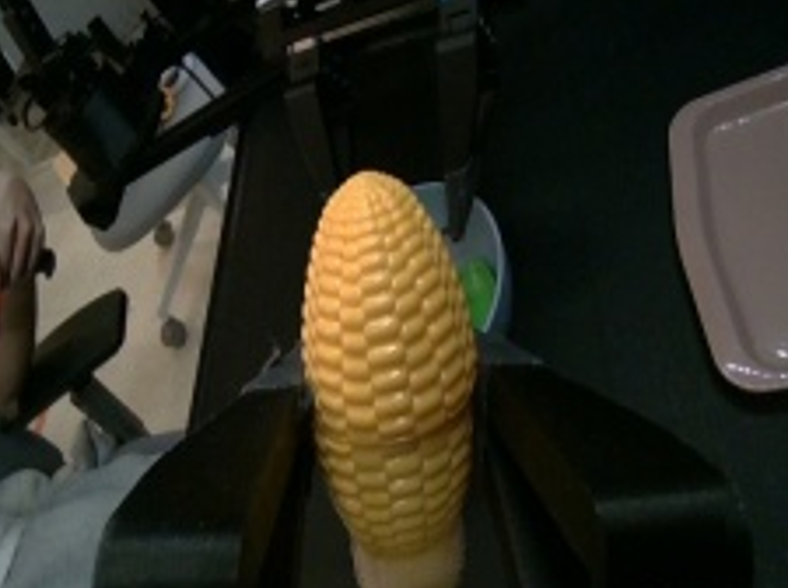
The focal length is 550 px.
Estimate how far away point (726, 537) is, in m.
0.071
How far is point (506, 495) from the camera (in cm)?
11.6
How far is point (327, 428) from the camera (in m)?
0.115
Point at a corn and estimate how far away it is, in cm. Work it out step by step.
Location: (390, 372)
Endpoints: (316, 395), (474, 395)
Apparent span = 474 - 316 = 158 px
Actual span ≈ 3.3 cm
Depth = focal length * actual span / apparent span = 550 * 3.3 / 158 = 11.5 cm
